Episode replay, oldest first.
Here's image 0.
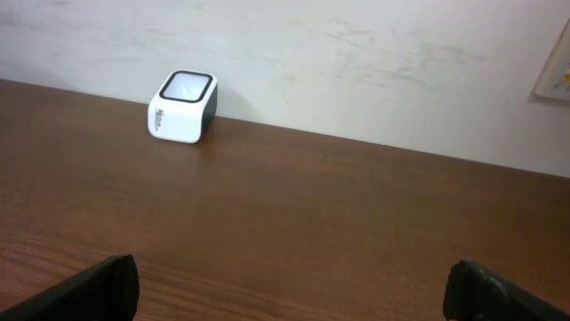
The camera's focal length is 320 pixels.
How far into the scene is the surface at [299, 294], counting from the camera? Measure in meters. Maybe 0.295 m.
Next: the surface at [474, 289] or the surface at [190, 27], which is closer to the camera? Pretty sure it's the surface at [474, 289].
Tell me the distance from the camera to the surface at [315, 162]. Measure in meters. It's 0.525 m away.
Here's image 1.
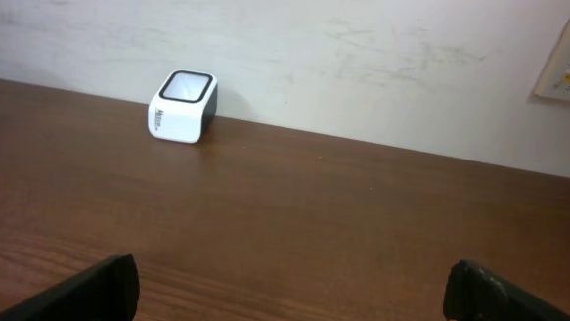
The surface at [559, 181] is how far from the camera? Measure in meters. Its depth is about 0.575 m.
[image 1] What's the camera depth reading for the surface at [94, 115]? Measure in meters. Roughly 0.590 m.
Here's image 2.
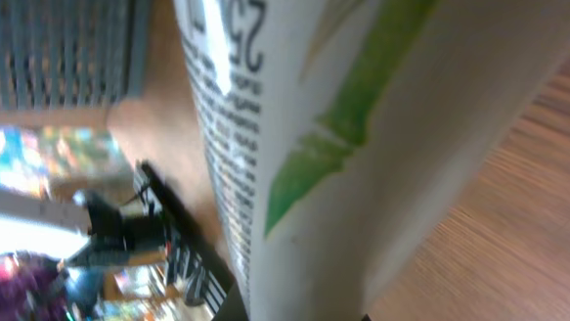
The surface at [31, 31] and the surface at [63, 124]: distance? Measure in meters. About 0.358 m, straight-line.
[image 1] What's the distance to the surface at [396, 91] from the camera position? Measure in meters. That's 0.572 m.
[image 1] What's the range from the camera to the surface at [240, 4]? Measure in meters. The surface at [240, 4] sits about 0.546 m away.
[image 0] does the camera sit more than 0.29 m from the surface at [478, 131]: yep
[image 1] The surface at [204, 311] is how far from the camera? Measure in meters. Its depth is about 0.270 m.
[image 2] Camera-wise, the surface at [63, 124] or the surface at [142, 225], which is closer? The surface at [142, 225] is closest.
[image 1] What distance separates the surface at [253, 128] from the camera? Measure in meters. The camera is 0.620 m from the surface at [253, 128].
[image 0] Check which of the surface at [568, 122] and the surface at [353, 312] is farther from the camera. The surface at [568, 122] is the farther one.
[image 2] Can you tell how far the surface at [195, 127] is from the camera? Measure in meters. 0.505 m from the camera.
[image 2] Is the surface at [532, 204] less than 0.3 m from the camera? yep
